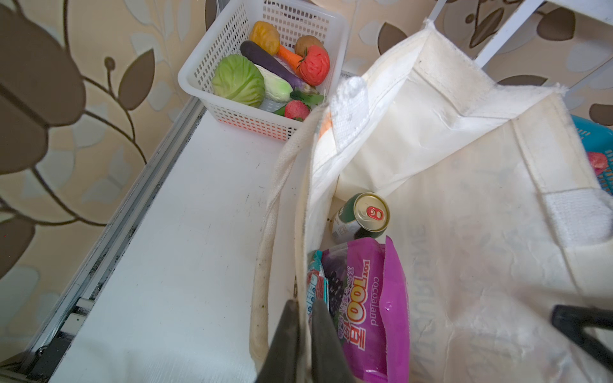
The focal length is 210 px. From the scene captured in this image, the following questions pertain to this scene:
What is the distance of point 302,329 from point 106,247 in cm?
43.3

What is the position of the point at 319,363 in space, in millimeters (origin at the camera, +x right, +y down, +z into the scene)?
(4, 47, 62)

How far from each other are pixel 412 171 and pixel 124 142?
0.46 m

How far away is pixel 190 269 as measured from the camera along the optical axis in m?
0.34

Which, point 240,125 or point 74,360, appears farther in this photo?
point 240,125

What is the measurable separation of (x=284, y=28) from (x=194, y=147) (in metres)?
0.37

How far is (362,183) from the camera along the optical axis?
32.8cm

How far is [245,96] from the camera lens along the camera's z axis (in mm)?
404

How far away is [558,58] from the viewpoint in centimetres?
48.2

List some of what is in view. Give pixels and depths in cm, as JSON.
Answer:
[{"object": "green can", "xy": [365, 219], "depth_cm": 29.5}]

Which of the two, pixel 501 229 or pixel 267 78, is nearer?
pixel 501 229

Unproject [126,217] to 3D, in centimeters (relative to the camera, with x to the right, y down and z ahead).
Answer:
(-31.8, 4.3, 37.8)

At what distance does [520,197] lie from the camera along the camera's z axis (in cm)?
18.5

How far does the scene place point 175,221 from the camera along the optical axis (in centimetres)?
36.2

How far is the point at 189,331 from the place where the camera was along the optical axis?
304 millimetres

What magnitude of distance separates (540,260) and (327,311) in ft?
0.67

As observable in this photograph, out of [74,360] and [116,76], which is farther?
[116,76]

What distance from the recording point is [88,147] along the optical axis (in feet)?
1.01
